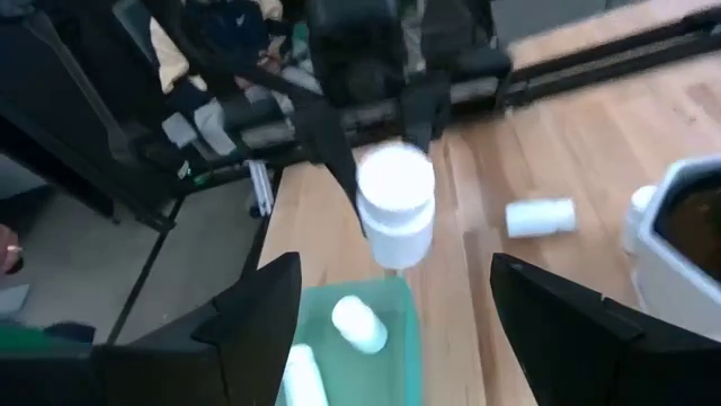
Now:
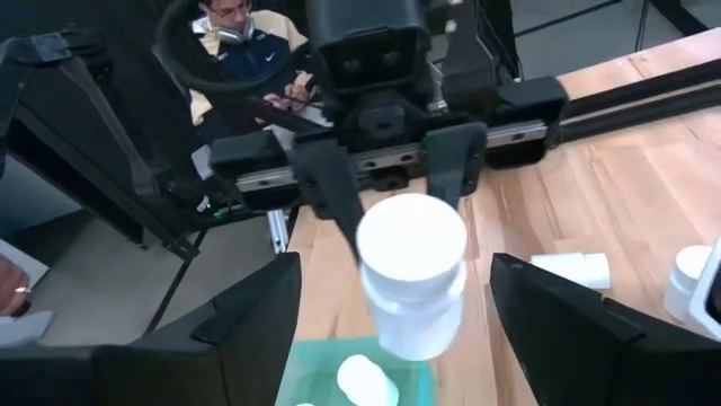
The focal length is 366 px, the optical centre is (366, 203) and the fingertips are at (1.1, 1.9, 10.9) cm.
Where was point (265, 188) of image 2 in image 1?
[269, 146]
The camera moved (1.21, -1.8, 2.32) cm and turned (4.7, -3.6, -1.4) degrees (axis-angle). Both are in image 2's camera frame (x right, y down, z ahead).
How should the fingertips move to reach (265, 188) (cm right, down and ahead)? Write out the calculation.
Match in image 1: (269, 146)
Lens distortion: small
Corrected for the turn = (269, 146) rotated by (-4.7, 3.6, 1.4) degrees = (295, 175)
Shift in x = 295 − 265 = 30 px
Pixels from centre = 295 − 366 = -71 px
Depth = (focal length × move right − pixels from centre × move ahead) ÷ shift = (366 × 1.21 − (-71) × 2.32) ÷ 30 = (442.86 − (-164.72)) ÷ 30 = 607.58 ÷ 30 = 20.3 cm
Right of the camera = (x − centre x) × depth ÷ focal length = (265 − 366) × 20.3 ÷ 366 = -5.6 cm
Down from the camera = (y − centre y) × depth ÷ focal length = (188 − 203) × 20.3 ÷ 366 = -0.8 cm
From the fingertips = (right, down, depth) − fingertips = (-5.6, -0.8, 20.3) − (1.1, 1.9, 10.9) = (-6.7, -2.7, 9.4) cm
Would the fingertips close on that exact spot? no
